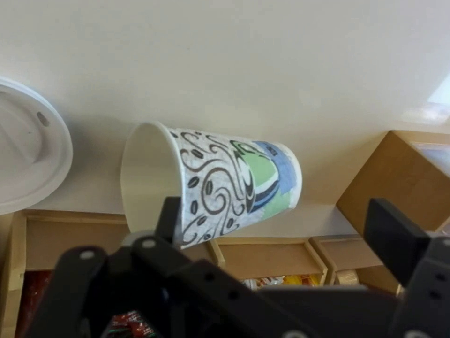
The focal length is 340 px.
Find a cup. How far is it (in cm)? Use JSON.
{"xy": [234, 180], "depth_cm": 21.1}
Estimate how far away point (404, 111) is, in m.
0.336
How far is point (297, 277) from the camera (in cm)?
38.3
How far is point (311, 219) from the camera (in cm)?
41.1
